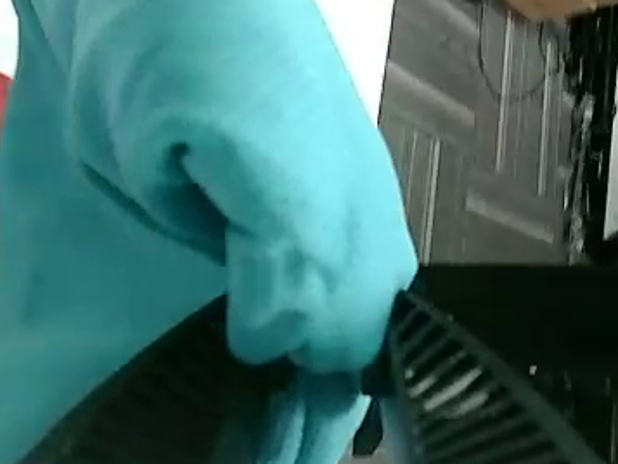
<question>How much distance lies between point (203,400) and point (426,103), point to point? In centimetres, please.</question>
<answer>164.5 centimetres</answer>
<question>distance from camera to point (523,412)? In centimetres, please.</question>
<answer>9.9 centimetres</answer>
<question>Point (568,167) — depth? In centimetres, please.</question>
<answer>214.4 centimetres</answer>
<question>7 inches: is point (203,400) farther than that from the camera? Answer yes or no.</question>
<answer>no</answer>
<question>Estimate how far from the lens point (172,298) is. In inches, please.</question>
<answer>5.0 inches</answer>
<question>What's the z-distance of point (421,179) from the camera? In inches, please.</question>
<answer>66.1 inches</answer>
